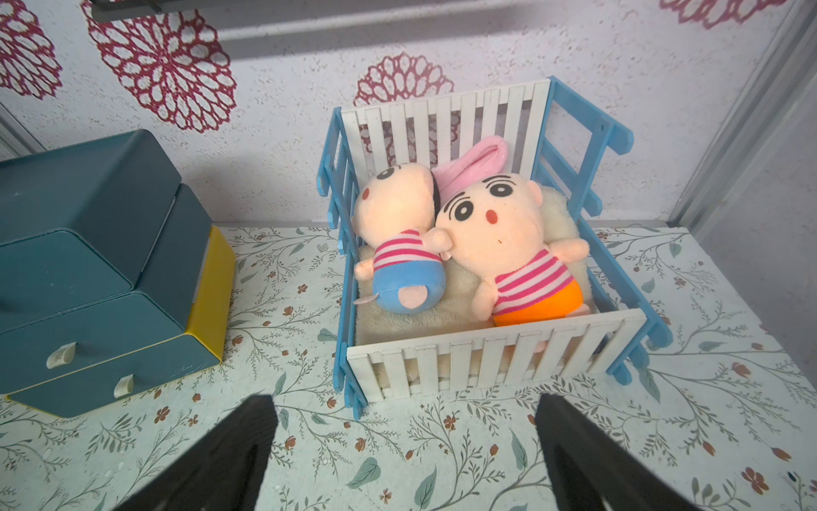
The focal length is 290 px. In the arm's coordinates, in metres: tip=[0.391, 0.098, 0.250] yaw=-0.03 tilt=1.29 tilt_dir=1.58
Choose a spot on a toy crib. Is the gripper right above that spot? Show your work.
Toy crib: pixel (486, 354)
Where the gripper would land: below the picture
Error right in the picture ≈ 0.058 m
Error up in the picture ≈ 0.104 m
Picture right, in the arm's axes = (cos(yaw), sin(yaw)) = (cos(-0.03), sin(-0.03)) = (1.000, -0.030)
Picture up, in the arm's axes = (-sin(yaw), cos(yaw)) = (0.030, 1.000)
Move = error right * picture right + error up * picture up = 0.058 * (1.000, -0.030) + 0.104 * (0.030, 1.000) = (0.061, 0.102) m
New position = tip + move = (0.391, 0.098) + (0.061, 0.102) = (0.452, 0.200) m
Distance to move = sqrt(0.061^2 + 0.102^2) = 0.119 m
Lined up (within 0.02 m)? 0.119 >= 0.02, so no
